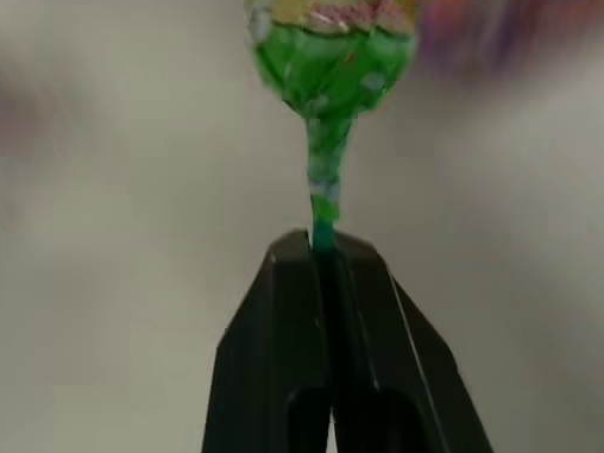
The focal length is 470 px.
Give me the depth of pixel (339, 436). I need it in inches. 2.7 in.
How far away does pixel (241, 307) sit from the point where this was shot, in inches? 2.8 in.
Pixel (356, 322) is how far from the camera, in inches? 2.6 in.
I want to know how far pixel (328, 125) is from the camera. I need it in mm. 88 mm.
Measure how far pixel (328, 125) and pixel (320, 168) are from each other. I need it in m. 0.008 m.
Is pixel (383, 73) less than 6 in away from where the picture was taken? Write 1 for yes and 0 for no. 1
